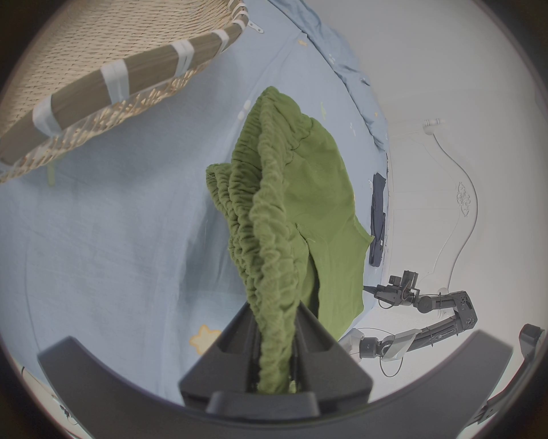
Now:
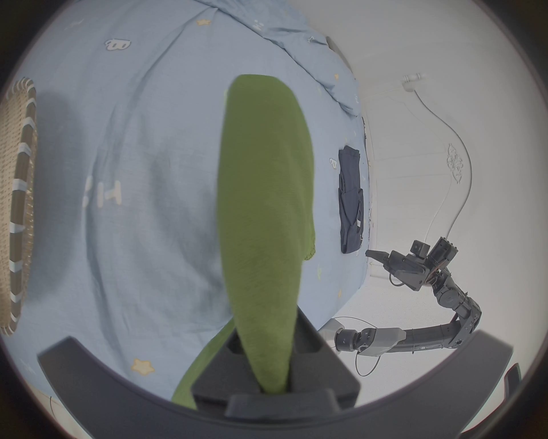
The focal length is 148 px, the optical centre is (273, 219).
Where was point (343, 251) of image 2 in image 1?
[371, 262]
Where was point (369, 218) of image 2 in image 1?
[385, 243]
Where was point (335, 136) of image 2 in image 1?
[369, 164]
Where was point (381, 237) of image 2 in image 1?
[394, 261]
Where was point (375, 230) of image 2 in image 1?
[389, 255]
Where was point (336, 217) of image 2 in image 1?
[369, 229]
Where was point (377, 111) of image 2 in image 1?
[399, 150]
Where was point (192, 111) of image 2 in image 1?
[307, 107]
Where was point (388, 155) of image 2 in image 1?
[406, 188]
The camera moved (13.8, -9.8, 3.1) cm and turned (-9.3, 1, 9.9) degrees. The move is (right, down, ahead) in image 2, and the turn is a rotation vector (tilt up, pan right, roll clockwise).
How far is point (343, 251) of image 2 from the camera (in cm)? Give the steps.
In image 1: (371, 262)
Lens distortion: too large to triangulate
Depth by eye ≈ 50.4 cm
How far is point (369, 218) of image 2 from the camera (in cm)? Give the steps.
In image 1: (385, 243)
Lens distortion: too large to triangulate
Depth by eye ≈ 81.2 cm
